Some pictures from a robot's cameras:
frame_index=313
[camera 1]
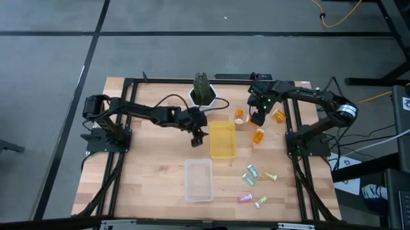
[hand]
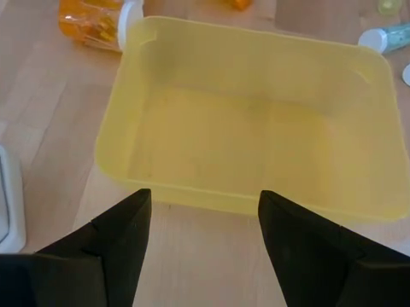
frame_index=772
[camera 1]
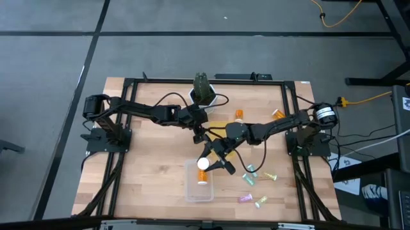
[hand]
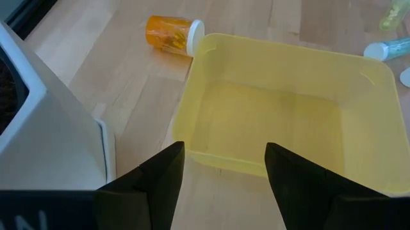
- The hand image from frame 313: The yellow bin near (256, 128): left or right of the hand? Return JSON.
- {"estimate": "right"}
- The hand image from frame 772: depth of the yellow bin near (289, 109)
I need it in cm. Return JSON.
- {"estimate_cm": 25.1}
